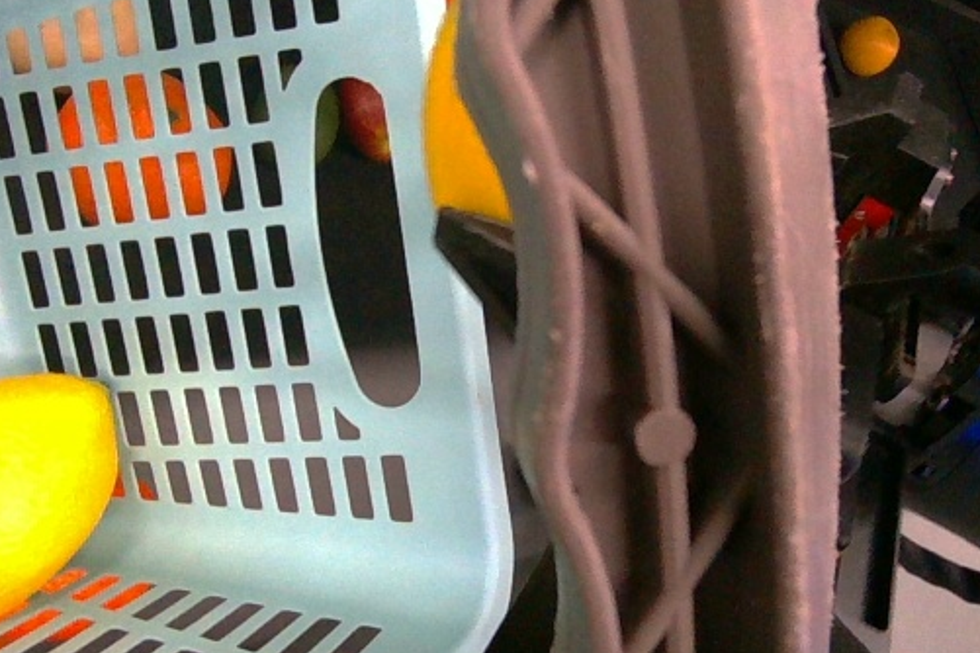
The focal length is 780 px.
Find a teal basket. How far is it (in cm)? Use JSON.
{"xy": [284, 597], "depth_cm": 27.0}
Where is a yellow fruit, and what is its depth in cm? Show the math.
Position in the image: (36, 435)
Edges: (34, 376), (34, 591)
Size in the image = 591 − 376 = 215 px
Actual size ≈ 7.5 cm
Distance = focal length × actual size / size in the image = 780 × 7.5 / 215 = 27.2 cm
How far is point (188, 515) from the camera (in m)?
0.296
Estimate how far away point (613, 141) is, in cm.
6.5
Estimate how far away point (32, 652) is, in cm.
25.0
